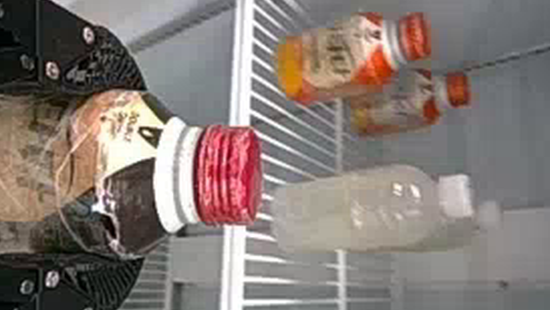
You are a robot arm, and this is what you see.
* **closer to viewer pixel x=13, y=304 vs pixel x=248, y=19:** pixel x=13, y=304
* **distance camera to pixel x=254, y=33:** 41 cm
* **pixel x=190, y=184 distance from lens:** 16 cm
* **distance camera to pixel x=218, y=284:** 79 cm
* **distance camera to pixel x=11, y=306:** 11 cm
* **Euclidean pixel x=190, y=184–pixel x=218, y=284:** 68 cm
